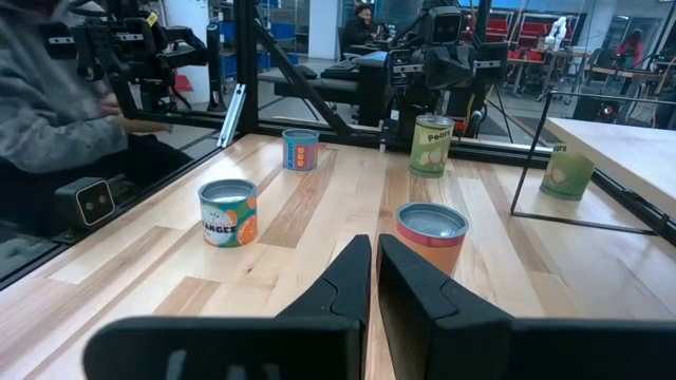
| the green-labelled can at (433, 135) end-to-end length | 10.7 cm |
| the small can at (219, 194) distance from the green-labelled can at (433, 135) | 37.2 cm |
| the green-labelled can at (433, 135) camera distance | 59.1 cm |
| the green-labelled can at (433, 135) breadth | 6.1 cm |
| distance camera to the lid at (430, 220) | 31.9 cm |
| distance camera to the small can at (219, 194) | 39.8 cm |
